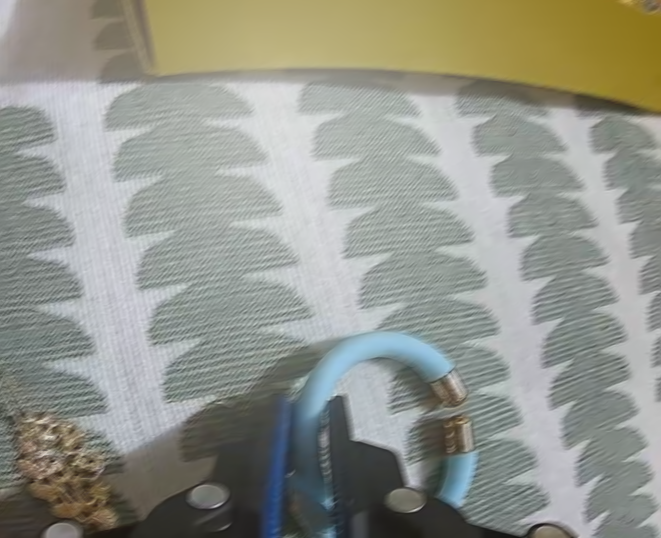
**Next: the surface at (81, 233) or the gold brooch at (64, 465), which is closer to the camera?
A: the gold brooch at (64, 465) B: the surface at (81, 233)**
A

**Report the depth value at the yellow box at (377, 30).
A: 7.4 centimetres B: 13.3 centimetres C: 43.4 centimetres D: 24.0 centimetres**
B

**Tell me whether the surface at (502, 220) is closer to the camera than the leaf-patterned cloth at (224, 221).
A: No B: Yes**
A

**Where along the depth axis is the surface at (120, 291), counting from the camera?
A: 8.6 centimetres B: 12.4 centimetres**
B

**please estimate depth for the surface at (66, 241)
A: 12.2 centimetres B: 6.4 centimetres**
A

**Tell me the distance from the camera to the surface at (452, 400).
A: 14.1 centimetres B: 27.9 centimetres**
A

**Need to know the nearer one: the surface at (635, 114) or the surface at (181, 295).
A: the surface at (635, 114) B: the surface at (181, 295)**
B

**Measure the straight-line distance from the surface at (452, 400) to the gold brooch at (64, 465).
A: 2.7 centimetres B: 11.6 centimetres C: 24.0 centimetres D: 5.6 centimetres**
B

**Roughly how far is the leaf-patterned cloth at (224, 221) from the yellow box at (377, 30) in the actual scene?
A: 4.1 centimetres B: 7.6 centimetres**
B

